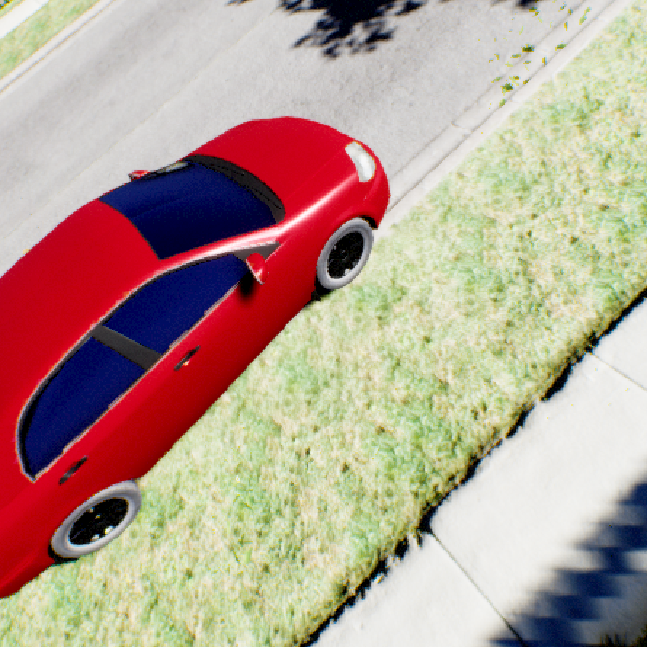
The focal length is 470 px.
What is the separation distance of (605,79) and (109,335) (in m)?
5.14

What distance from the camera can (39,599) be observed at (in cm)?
411

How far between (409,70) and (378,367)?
3.84 m

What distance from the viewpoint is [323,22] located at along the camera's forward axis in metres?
6.44

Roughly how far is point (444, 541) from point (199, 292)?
2.44 m

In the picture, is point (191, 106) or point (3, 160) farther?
point (3, 160)

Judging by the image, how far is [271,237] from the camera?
3.56m

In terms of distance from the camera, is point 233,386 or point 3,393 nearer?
point 3,393

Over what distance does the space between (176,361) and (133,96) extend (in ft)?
19.1

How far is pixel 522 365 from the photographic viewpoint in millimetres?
3765

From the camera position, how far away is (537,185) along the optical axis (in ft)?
14.2

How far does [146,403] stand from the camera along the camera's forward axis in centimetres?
345

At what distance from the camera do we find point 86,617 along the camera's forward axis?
3945mm

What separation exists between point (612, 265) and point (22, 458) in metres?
4.63

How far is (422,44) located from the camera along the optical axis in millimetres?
5663

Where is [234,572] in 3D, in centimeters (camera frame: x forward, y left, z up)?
(377, 70, -188)

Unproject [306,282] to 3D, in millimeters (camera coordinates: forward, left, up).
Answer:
(3959, 160, 360)

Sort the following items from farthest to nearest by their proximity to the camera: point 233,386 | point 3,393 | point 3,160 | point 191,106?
point 3,160, point 191,106, point 233,386, point 3,393

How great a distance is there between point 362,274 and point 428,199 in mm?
1010

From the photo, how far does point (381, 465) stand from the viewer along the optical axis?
377cm

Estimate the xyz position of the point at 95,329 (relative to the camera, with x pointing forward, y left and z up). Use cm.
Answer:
(312, 158, -3)

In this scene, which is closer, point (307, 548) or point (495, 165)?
point (307, 548)

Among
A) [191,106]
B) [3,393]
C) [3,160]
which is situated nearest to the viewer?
[3,393]
